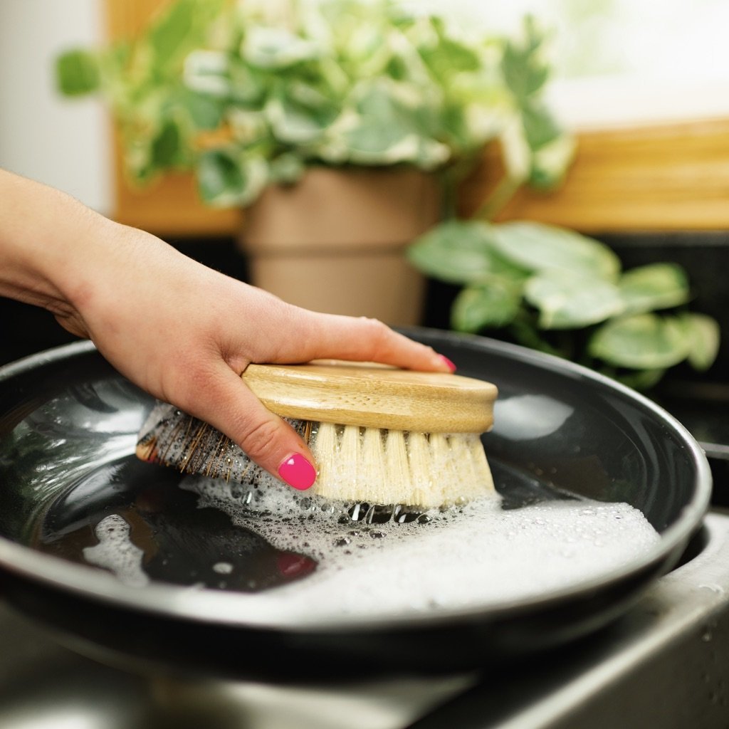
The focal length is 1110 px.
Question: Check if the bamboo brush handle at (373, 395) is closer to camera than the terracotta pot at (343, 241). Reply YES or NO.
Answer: YES

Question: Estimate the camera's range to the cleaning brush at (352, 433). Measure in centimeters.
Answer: Approximately 40.6 centimeters.

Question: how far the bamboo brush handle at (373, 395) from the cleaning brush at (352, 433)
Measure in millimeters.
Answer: 18 millimeters

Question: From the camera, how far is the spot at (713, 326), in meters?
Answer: Approximately 0.684 meters.

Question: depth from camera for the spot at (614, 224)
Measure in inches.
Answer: Depth: 28.7 inches.

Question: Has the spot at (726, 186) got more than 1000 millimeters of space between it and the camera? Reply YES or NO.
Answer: NO

